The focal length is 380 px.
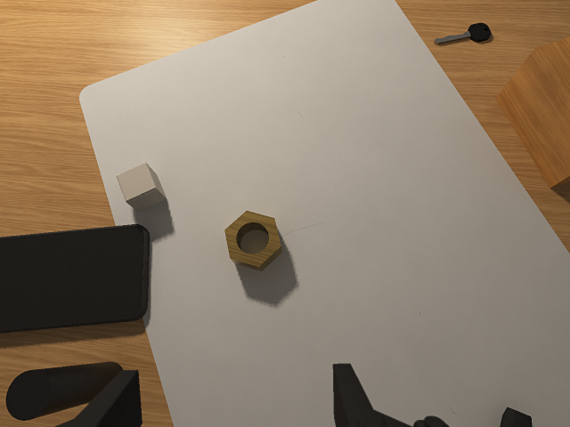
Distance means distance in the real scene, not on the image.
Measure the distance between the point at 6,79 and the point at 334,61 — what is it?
31.3 cm

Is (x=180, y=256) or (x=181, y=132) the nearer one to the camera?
(x=180, y=256)

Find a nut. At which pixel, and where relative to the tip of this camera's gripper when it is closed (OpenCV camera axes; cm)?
(244,228), offset (-1.5, -5.0, 16.3)

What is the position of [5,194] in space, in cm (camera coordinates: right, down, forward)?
(-23.9, -1.6, 32.8)

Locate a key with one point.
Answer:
(471, 33)

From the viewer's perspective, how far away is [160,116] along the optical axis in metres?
0.344

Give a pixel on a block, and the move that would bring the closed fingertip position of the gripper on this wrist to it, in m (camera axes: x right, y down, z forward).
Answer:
(141, 187), offset (-0.095, -0.082, 0.165)

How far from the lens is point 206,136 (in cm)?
33.5

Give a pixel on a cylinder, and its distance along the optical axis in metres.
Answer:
[57,389], 0.202 metres

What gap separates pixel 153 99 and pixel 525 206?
32.9 centimetres

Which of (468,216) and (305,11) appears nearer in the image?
(468,216)

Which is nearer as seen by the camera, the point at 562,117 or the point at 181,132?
the point at 562,117

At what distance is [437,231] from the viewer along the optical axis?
0.979 ft

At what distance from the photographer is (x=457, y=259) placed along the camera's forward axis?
0.291 meters

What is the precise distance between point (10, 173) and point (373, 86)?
0.329 m

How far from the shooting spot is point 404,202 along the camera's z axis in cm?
30.7

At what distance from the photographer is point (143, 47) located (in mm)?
371

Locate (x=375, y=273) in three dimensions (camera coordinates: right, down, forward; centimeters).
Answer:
(6.9, 4.6, 29.1)

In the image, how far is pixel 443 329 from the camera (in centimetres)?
27.6

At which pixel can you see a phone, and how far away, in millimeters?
(74, 277), 292 millimeters

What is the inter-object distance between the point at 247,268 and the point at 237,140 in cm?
11.3

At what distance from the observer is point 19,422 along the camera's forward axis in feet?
0.888
